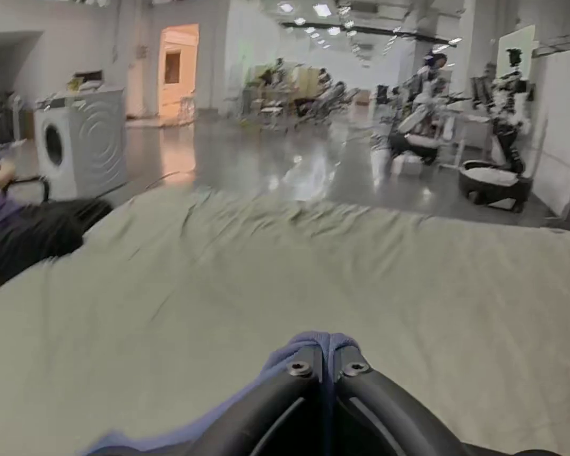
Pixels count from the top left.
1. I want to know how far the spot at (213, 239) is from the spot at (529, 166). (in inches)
152.2 in
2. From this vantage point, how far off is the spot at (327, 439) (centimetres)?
8.5 cm
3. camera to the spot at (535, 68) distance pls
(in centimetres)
260.8 cm
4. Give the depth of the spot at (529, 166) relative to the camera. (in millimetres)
2847 mm
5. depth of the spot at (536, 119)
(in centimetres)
266.2 cm
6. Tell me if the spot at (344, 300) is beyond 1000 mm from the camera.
no
